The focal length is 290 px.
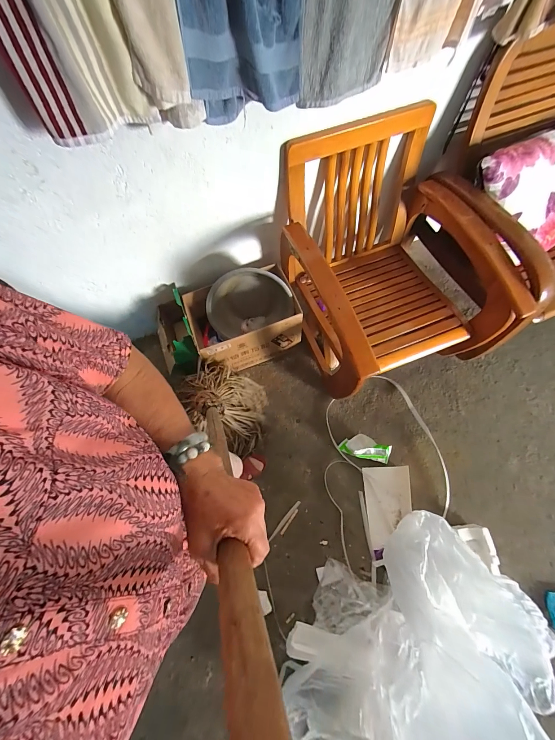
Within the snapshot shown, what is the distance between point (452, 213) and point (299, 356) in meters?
0.831

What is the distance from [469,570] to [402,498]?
305 millimetres

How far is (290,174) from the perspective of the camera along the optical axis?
1.002m

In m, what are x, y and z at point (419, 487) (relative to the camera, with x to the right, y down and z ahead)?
(0.576, 0.478, 1.183)

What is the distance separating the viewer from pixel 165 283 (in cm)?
123.3

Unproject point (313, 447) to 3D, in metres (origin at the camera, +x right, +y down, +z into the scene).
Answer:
(0.157, 0.335, 1.267)

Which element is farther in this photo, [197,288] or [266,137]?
[197,288]

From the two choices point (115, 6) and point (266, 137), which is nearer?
point (115, 6)

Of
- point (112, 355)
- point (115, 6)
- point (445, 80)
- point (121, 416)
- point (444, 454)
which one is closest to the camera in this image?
point (121, 416)

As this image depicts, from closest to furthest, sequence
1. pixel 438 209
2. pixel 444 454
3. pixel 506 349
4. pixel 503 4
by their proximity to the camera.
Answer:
pixel 503 4, pixel 438 209, pixel 444 454, pixel 506 349

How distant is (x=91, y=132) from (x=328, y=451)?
122.7 cm

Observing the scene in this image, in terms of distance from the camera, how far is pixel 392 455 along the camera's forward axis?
1.229m

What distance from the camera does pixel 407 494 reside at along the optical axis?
1161 millimetres

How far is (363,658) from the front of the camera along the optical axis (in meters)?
0.861

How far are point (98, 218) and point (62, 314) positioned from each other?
0.838 meters

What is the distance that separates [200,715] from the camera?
948 millimetres

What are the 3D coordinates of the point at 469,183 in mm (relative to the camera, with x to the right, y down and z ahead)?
(725, -705, 1102)

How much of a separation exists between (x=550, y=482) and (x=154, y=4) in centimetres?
189.4

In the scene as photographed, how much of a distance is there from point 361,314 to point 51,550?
118.7 cm

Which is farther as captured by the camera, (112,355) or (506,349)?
(506,349)

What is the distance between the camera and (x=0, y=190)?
0.739 m

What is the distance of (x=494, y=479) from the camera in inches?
48.71

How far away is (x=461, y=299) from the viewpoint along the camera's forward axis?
60.65 inches
